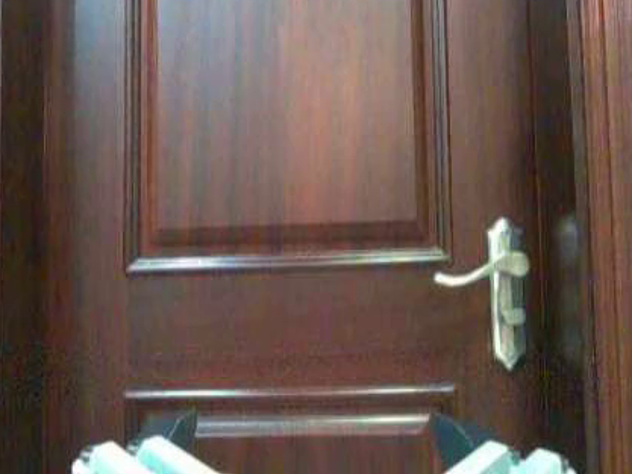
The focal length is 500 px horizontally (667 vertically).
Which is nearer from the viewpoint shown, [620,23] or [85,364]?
[620,23]

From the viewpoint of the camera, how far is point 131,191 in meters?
0.649

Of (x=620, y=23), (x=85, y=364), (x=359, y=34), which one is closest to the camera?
(x=620, y=23)

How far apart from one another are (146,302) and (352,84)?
0.346 metres

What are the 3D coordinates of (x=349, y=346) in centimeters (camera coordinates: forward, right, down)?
(63.8, 4.2, 10.6)

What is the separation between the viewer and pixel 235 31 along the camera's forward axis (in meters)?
0.672

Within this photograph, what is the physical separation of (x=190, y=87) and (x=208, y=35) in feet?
0.191

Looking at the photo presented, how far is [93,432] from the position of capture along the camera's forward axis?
0.620 metres

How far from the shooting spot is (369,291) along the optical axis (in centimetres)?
64.4

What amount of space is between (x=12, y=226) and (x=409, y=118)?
1.650ft

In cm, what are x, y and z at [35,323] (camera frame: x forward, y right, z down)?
(60.6, -35.5, 8.2)

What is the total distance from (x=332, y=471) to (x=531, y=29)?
49.6 cm

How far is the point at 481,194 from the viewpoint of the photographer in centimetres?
65.6

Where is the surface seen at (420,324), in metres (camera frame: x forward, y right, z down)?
(0.642, 0.133, 0.085)

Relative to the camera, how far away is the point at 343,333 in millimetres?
639

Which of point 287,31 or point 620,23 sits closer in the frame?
point 620,23

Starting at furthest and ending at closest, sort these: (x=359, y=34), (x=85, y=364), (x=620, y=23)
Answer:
1. (x=359, y=34)
2. (x=85, y=364)
3. (x=620, y=23)

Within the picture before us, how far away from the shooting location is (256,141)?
2.163 ft

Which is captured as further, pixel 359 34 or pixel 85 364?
pixel 359 34

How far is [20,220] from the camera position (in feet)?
1.922

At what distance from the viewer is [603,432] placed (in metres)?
0.534

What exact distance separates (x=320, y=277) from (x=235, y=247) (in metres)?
0.114

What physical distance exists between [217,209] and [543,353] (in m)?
0.434
